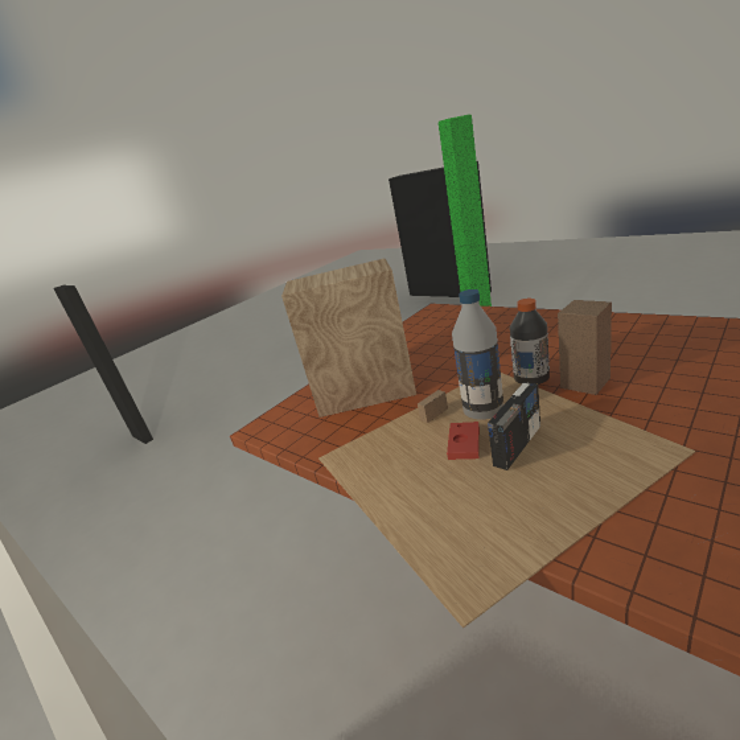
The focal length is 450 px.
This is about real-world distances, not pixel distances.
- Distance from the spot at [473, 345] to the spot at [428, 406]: 13.7 centimetres
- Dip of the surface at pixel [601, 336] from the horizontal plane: 90 deg
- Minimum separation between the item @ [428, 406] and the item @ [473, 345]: 2.6 centimetres
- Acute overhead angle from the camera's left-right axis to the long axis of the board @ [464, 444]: 77 deg
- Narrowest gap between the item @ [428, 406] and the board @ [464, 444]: 4.5 centimetres
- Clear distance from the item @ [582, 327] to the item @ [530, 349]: 2.9 centimetres
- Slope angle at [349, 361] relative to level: 90 deg
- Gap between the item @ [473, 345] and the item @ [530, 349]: 6.5 centimetres
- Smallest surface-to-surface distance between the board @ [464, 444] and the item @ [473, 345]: 2.3 centimetres
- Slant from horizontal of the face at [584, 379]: 90 deg
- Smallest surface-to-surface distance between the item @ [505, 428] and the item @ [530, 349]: 12.0 centimetres
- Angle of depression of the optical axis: 25 deg
